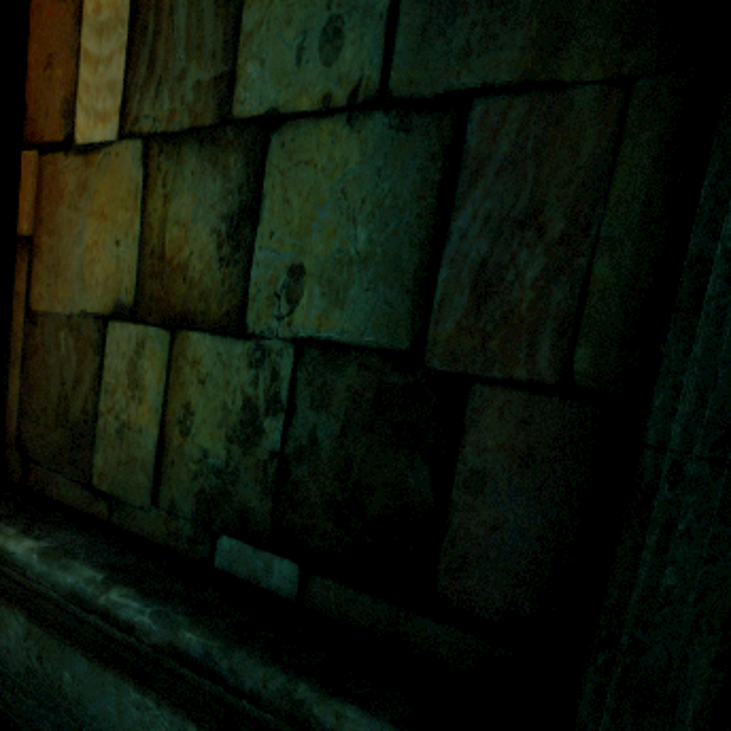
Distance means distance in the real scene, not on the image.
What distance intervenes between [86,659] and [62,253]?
71.8 inches

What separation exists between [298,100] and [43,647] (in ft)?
7.55

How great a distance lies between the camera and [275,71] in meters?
2.50

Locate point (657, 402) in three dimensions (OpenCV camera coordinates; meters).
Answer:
(0.55, 0.08, 1.37)

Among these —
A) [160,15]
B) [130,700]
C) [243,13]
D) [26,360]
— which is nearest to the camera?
[130,700]

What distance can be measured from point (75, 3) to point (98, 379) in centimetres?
163

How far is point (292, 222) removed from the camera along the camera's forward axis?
7.93ft

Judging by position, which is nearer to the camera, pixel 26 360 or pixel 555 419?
pixel 555 419

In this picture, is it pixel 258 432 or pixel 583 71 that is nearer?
pixel 583 71

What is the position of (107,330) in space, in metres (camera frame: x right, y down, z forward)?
(-1.13, -0.14, 2.93)

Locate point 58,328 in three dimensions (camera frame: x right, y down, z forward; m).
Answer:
(-1.45, -0.16, 3.13)

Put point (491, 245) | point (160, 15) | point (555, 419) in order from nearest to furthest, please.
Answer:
point (555, 419) < point (491, 245) < point (160, 15)

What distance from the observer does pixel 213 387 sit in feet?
8.43

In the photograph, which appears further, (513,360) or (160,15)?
(160,15)

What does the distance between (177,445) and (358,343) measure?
0.93 meters

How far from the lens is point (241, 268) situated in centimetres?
253

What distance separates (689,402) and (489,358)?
757 mm

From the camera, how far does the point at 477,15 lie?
211 centimetres

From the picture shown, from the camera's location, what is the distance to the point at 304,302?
2362 millimetres

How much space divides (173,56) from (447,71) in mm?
1214

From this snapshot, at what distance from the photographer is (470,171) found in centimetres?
208

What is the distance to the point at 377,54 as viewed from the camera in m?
2.28

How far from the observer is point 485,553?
1946 millimetres
